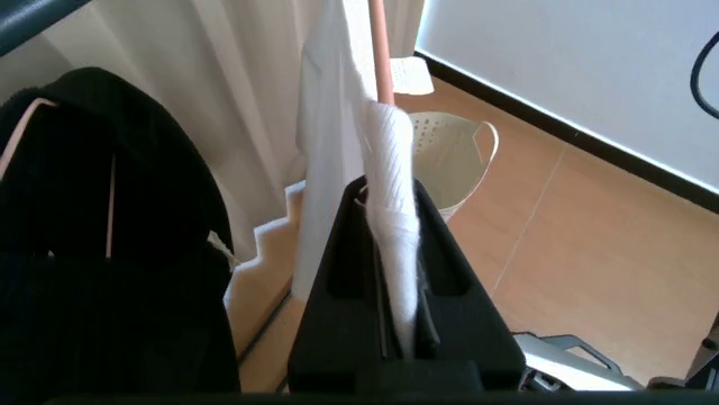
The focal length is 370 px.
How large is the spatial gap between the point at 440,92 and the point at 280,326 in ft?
3.80

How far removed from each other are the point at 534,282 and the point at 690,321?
477mm

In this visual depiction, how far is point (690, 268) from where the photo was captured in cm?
124.3

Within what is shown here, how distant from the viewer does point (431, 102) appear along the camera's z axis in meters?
1.57

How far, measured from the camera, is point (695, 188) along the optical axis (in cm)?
130.9

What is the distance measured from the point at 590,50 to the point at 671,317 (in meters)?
0.90

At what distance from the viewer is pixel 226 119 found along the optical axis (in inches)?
32.76

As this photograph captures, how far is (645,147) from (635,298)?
54.3 centimetres

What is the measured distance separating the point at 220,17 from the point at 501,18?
99.9cm

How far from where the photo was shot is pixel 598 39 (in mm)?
1130

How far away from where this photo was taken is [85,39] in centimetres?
51.7

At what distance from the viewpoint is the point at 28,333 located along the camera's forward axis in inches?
8.70

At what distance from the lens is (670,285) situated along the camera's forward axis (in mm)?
1223

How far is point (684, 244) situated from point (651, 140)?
0.39 m

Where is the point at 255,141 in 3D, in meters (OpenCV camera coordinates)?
(-0.268, -0.161, 0.962)

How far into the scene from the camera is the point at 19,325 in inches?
8.54

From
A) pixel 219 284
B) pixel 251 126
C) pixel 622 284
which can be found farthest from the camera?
pixel 622 284

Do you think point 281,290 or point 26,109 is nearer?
point 26,109

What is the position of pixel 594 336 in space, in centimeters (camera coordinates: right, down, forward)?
(76.3, 43.4, 117.0)

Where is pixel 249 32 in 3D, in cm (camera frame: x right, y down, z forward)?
(-21.5, -34.0, 72.8)

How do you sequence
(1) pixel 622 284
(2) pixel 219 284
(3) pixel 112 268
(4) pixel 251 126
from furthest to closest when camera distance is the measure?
(1) pixel 622 284 > (4) pixel 251 126 > (2) pixel 219 284 > (3) pixel 112 268

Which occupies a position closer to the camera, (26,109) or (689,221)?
(26,109)

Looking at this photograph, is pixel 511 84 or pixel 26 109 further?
pixel 511 84
